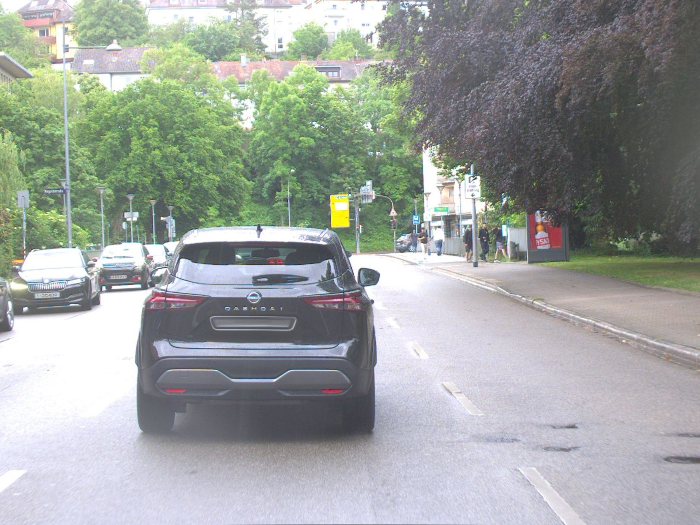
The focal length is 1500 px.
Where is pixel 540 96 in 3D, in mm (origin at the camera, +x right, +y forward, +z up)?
(4445, 34918, 3837)

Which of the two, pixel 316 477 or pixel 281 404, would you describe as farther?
pixel 281 404

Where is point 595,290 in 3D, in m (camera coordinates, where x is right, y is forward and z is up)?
(5.78, 35.31, -0.65)

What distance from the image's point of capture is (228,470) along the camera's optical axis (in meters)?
10.1

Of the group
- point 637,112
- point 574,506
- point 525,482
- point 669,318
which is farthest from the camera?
point 637,112

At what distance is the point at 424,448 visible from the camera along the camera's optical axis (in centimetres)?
1088

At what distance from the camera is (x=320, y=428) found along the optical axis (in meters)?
11.1

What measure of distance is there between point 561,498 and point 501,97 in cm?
2854

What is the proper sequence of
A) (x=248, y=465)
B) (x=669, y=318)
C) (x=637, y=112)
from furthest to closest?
(x=637, y=112) > (x=669, y=318) > (x=248, y=465)

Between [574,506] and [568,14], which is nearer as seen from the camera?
[574,506]

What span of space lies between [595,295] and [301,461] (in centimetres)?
2351

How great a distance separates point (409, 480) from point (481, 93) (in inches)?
1225

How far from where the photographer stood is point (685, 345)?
778 inches

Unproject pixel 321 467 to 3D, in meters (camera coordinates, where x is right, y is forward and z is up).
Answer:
(-0.20, 10.28, -1.40)

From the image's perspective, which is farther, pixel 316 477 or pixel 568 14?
pixel 568 14

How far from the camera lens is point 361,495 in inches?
356

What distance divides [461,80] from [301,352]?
97.9 ft

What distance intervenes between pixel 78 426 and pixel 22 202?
57.3 metres

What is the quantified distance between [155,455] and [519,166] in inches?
1236

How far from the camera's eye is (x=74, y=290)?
34175mm

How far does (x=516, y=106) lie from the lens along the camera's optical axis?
34.5m

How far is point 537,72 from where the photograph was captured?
3537 centimetres

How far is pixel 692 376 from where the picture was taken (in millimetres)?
16843
